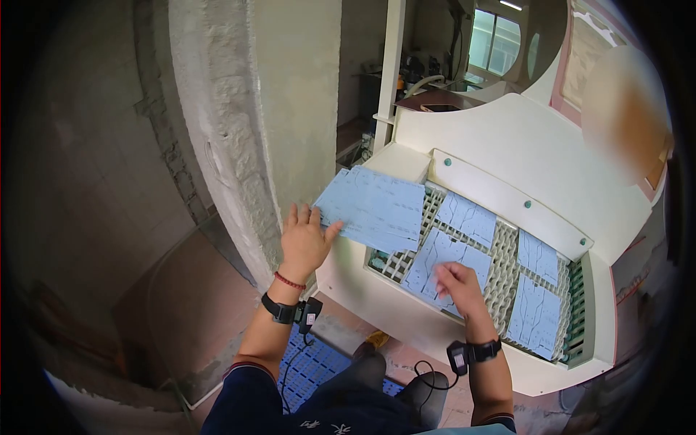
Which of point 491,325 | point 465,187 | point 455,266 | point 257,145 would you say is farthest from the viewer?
point 465,187

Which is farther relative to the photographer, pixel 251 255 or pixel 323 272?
pixel 251 255

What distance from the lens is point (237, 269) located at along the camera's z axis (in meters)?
1.47

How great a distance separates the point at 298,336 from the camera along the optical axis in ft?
3.74

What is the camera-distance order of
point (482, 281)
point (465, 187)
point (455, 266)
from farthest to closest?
1. point (465, 187)
2. point (482, 281)
3. point (455, 266)

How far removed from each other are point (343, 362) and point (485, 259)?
97.5 centimetres

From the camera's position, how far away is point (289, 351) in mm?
1049

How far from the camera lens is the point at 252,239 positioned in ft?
2.54

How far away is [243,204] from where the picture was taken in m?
0.63

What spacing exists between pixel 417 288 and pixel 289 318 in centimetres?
27.7

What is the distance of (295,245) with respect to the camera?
37.6cm

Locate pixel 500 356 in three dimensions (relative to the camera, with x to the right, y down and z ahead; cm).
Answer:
(27.7, 25.7, 24.9)

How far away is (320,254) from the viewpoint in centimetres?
37.6

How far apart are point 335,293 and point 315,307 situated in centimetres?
32.0

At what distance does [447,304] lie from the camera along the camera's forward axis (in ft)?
1.36

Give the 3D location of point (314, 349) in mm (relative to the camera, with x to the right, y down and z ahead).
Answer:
(-158, 789, 1078)

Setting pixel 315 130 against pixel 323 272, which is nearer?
pixel 323 272

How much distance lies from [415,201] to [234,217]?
2.078 ft

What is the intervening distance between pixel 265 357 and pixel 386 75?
81.6cm

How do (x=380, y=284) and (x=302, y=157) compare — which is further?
(x=302, y=157)

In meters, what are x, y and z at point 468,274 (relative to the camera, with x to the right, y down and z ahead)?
(0.216, 0.109, 0.324)

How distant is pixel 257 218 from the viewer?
70.9cm

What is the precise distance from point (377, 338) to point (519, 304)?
90.3 centimetres
